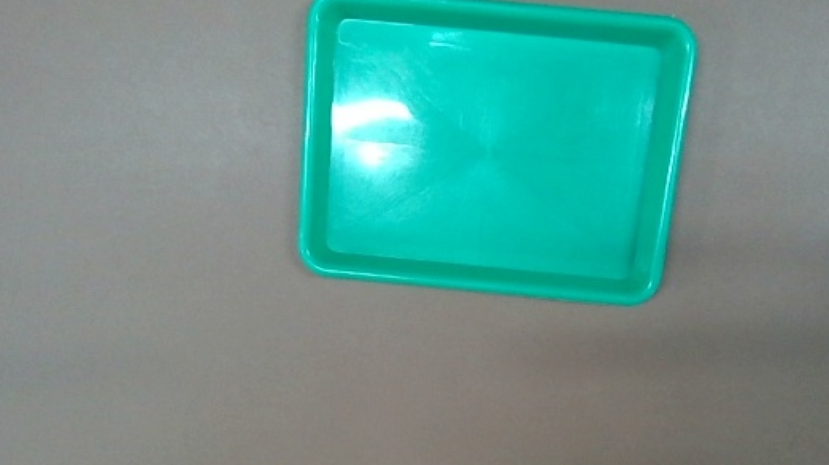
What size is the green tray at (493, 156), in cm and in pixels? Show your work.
True size ≈ 33.5 cm
Edge pixels: (303, 131), (678, 164)
Apparent size = √((678 - 303)² + (164 - 131)²) = 376 px
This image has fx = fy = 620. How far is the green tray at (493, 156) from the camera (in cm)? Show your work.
Distance from the camera = focal length · true size / apparent size = 620 · 33.5 / 376 = 55.2 cm
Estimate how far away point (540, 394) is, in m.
0.620
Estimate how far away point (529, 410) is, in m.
0.623
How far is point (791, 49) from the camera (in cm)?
54.6
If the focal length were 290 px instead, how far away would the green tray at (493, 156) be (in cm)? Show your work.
Distance from the camera = focal length · true size / apparent size = 290 · 33.5 / 376 = 25.8 cm
